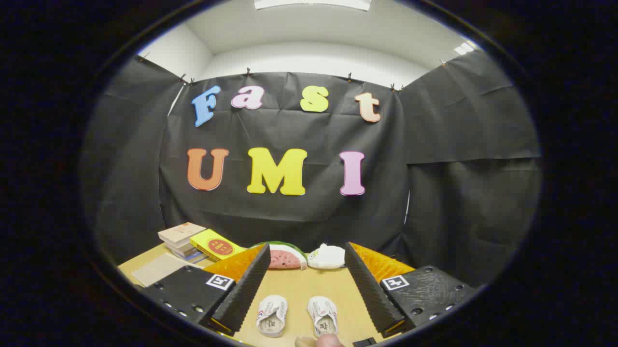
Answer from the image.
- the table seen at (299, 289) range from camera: 43 centimeters
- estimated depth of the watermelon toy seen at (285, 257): 58 centimeters
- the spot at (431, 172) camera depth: 79 centimeters
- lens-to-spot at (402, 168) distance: 99 centimeters
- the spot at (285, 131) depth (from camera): 91 centimeters
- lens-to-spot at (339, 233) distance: 91 centimeters
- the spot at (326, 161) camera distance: 93 centimeters
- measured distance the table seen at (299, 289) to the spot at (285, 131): 95 centimeters
